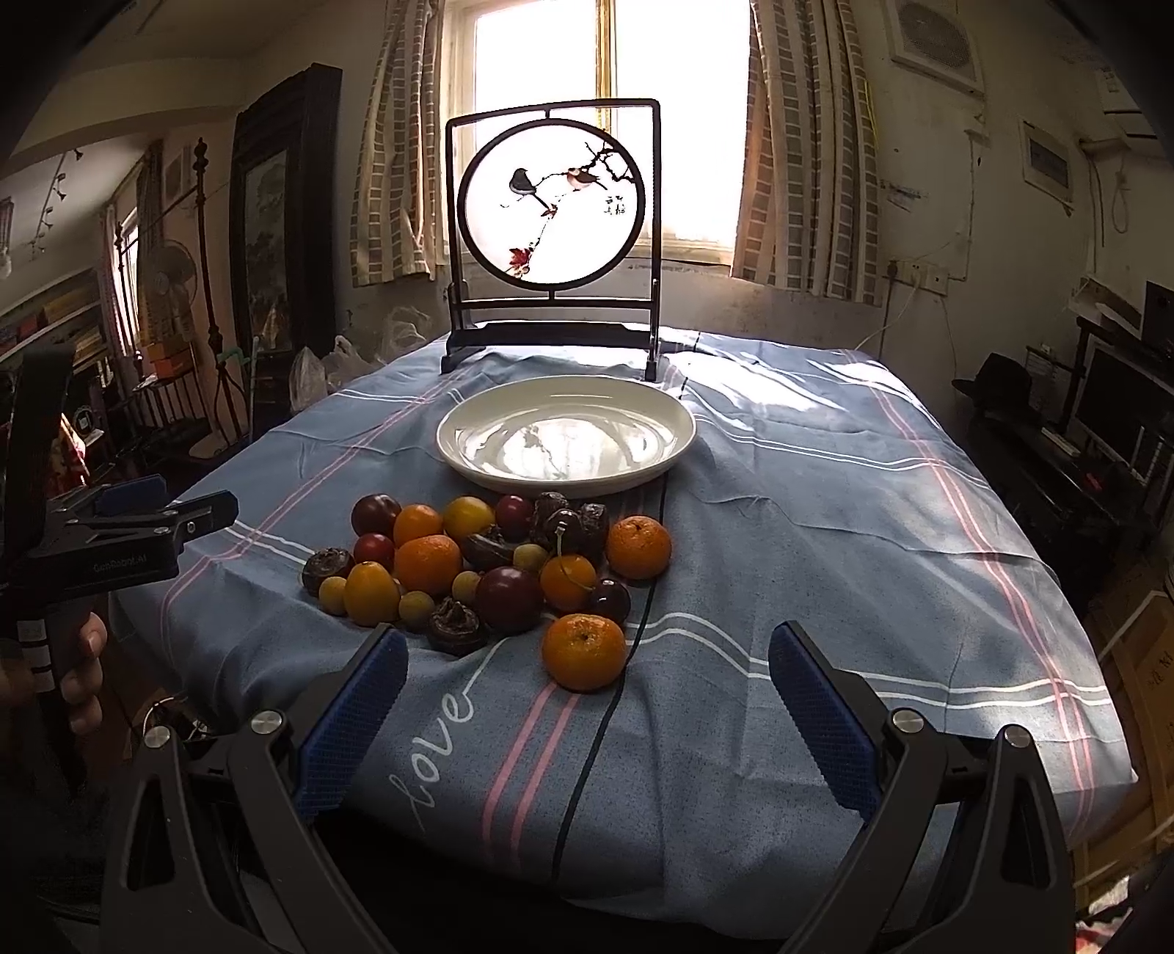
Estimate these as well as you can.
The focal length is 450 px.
What depth direction, closer to the camera or farther from it, takes the dark round fruit at (507, 604) to the white plate at (577, 435)?
farther
Look at the white plate at (577, 435). Is the orange at (585, 650) closer to the camera than that, or farther?
closer
The orange at (585, 650) narrower than 10 centimeters? (yes/no)
Yes.
